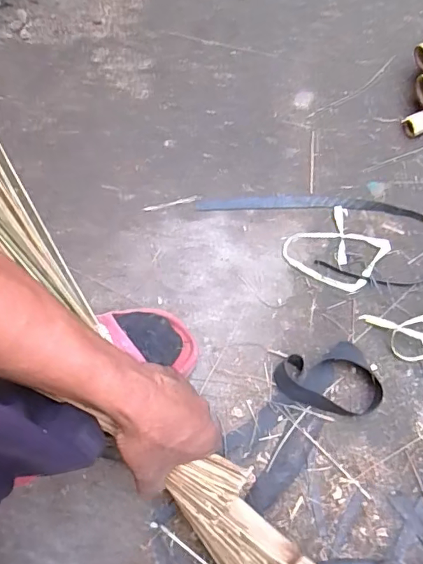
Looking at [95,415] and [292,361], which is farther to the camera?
[292,361]

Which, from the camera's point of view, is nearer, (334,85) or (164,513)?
(164,513)

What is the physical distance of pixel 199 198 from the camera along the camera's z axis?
64.0 cm

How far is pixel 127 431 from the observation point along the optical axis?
400 mm

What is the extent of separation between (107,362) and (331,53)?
0.541 m

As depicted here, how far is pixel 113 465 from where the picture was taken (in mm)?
571

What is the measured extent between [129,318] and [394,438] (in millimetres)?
329

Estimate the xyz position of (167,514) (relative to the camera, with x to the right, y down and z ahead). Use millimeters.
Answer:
(-48, 258, 555)

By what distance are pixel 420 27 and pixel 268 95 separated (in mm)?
241

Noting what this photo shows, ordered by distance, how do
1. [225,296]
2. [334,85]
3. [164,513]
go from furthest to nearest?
[334,85] → [225,296] → [164,513]

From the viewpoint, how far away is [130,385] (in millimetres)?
393

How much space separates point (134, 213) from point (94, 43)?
0.277 m

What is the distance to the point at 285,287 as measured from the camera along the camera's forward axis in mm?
614

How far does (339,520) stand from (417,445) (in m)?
0.122

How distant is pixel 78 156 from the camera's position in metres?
0.663

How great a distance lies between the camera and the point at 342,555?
53.7cm

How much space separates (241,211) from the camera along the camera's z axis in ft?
2.083

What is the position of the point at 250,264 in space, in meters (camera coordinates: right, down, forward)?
(0.048, -0.021, 0.622)

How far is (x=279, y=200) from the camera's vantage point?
639 mm

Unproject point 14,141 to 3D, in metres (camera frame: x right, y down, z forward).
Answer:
(-0.264, -0.189, 0.684)

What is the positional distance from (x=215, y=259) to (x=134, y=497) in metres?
0.292

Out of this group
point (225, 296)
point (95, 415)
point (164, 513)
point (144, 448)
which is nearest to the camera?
point (144, 448)

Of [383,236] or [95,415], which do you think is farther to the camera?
[383,236]
